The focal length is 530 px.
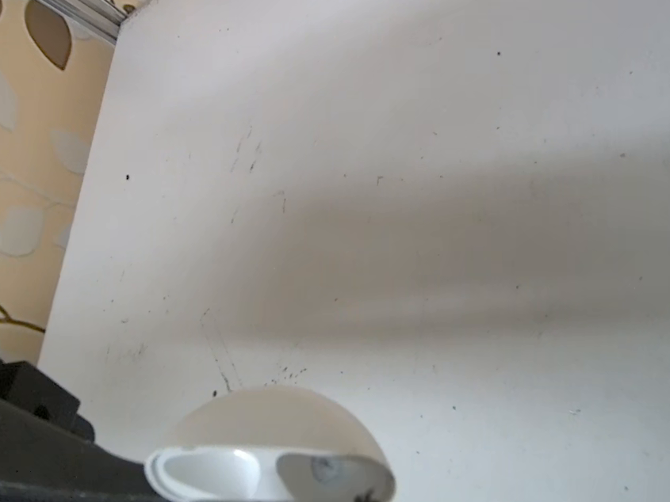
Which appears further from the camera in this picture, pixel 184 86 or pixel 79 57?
pixel 79 57

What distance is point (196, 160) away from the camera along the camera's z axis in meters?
0.47

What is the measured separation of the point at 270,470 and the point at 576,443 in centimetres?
16.5

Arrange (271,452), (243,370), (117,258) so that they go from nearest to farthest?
(271,452)
(243,370)
(117,258)

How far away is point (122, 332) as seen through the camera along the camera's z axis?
46.8cm

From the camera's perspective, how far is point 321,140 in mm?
369

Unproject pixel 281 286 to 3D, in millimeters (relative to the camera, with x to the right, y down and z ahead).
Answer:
(-36, 21, 354)

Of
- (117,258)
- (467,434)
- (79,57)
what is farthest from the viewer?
(79,57)

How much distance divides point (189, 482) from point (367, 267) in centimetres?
21.5

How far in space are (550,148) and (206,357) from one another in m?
0.26

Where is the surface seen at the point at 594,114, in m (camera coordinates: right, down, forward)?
(0.119, -0.060, 0.252)

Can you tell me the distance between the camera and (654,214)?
225 mm

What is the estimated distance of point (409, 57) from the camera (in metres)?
0.34

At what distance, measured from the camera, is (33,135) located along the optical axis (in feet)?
2.14

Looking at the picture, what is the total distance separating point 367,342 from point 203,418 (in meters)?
0.20

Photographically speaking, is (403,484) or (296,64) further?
(296,64)

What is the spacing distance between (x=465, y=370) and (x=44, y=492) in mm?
191

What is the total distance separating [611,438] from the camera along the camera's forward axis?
21.5 centimetres

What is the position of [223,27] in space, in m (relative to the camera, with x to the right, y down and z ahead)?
(-0.108, -0.203, 0.504)

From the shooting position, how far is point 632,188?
23.3 cm

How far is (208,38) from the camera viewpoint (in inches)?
20.45

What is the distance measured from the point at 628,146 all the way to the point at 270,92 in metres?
0.27
